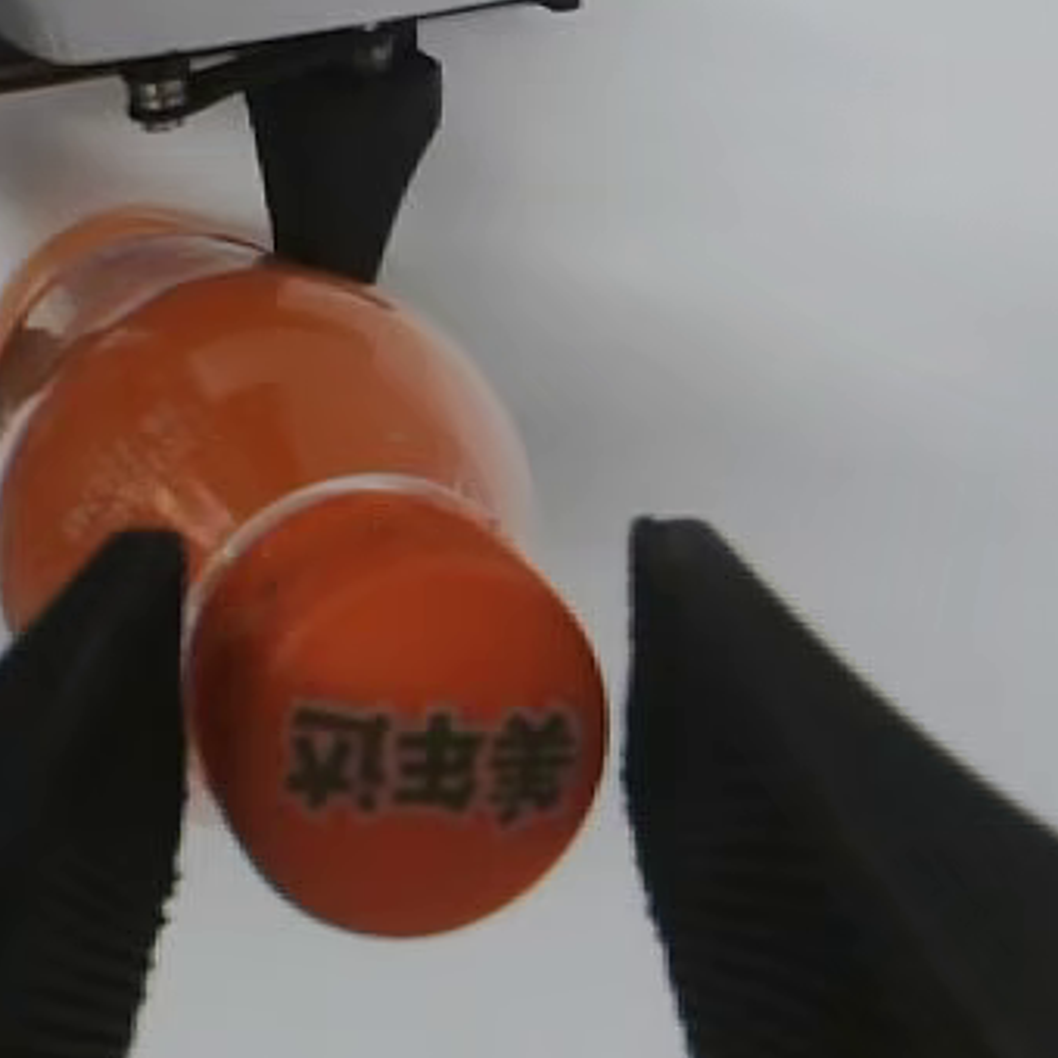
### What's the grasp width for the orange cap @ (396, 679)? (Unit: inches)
1.1 inches

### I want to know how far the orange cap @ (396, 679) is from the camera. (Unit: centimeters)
10.6 centimeters

